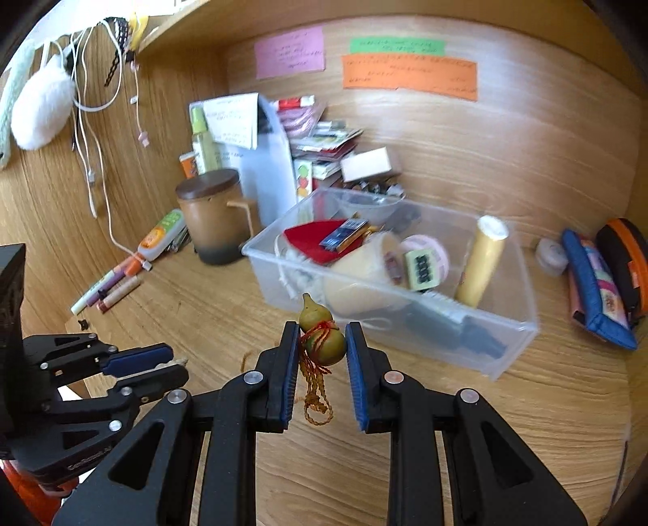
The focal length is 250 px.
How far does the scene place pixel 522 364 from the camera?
17.4 centimetres

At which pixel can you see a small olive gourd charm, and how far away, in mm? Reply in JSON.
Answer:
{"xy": [322, 338], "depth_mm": 108}

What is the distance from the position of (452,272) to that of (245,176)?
0.34 meters

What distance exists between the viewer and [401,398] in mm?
66

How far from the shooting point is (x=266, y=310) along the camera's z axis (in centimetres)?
26.5

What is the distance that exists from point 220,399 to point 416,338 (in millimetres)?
170

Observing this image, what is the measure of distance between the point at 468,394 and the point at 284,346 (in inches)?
2.74

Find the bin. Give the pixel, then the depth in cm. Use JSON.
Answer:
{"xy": [506, 336], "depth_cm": 13.9}

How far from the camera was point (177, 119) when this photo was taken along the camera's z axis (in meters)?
0.34

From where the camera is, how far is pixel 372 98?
0.32 m

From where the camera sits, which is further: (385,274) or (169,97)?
(169,97)

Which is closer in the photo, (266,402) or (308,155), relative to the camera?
(266,402)

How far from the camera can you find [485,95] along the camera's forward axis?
228 millimetres

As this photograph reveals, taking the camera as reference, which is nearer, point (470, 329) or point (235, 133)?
point (470, 329)

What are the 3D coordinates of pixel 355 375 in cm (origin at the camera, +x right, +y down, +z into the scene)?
(1.3, 3.8, 8.2)

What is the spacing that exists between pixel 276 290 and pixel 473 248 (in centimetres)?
18.9

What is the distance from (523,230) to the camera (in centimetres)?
30.5

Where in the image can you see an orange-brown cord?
[314,389]

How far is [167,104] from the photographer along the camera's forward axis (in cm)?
30.9

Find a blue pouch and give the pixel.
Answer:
[595,291]

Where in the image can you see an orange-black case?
(624, 259)

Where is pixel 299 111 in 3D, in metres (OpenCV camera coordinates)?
(-0.030, -0.232, 0.316)
